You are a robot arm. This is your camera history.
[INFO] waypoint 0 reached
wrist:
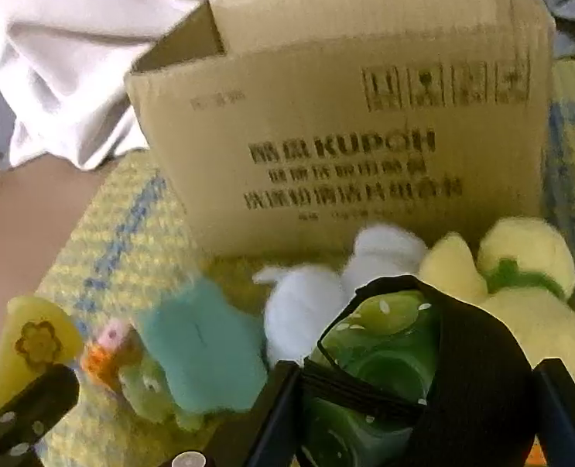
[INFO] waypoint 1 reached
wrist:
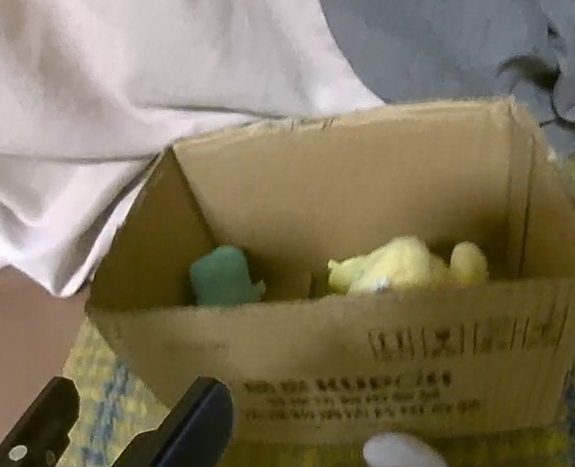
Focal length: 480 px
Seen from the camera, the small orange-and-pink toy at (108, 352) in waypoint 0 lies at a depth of 269 mm.
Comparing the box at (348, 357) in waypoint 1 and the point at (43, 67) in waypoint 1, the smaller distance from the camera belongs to the box at (348, 357) in waypoint 1.
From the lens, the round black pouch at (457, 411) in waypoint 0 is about 86 mm away.
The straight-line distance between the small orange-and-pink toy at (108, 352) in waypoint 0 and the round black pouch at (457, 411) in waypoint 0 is 235 mm.
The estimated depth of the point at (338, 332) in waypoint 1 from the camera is 190 mm.
